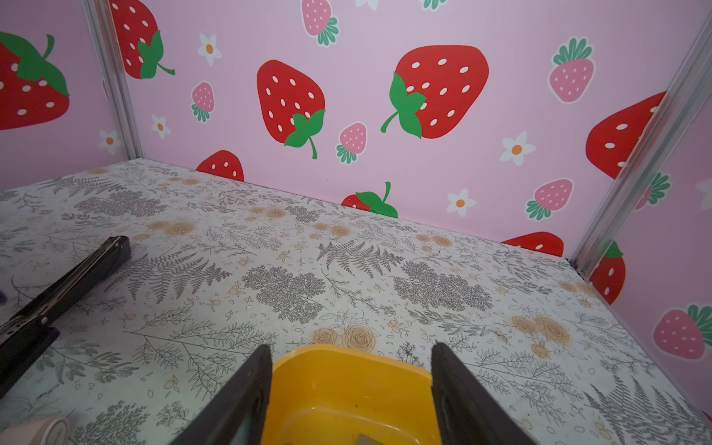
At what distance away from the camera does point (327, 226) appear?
0.52 m

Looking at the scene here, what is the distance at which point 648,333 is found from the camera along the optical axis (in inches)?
16.01

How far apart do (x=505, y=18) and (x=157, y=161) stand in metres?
0.93

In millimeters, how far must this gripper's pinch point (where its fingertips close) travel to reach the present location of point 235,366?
220

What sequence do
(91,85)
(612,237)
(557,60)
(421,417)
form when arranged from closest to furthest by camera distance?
1. (421,417)
2. (557,60)
3. (612,237)
4. (91,85)

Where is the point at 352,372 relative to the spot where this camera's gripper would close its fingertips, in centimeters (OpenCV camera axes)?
(0.2, 7.5, 11.8)

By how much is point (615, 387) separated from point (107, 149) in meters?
1.13

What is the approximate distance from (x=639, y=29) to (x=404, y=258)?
52.1cm

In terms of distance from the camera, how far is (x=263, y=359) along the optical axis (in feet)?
0.29

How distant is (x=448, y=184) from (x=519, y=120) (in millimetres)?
175

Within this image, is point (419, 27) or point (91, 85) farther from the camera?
point (91, 85)

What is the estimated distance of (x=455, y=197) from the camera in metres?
0.58

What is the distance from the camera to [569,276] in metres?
0.48

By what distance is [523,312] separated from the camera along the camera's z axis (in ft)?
1.23

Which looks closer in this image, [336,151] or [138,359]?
[138,359]

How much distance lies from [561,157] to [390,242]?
38.1 centimetres

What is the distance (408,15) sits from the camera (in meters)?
0.48

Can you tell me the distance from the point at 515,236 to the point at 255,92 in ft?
2.29

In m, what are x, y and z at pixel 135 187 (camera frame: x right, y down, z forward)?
(-0.484, -0.059, 0.558)

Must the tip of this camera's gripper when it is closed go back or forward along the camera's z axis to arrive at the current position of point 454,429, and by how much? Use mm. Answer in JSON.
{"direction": "back", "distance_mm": 17}

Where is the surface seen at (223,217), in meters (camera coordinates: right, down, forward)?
(-0.257, 0.003, 0.499)

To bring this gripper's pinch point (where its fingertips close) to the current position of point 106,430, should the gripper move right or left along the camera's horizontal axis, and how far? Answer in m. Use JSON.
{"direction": "left", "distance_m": 0.196}

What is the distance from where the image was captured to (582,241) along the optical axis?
21.45 inches

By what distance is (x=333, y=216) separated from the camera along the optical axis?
566 millimetres

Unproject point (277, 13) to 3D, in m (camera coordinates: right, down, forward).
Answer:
(-0.158, -0.406, 0.533)

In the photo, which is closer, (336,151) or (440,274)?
(440,274)

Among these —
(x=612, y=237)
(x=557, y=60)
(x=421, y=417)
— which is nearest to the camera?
(x=421, y=417)
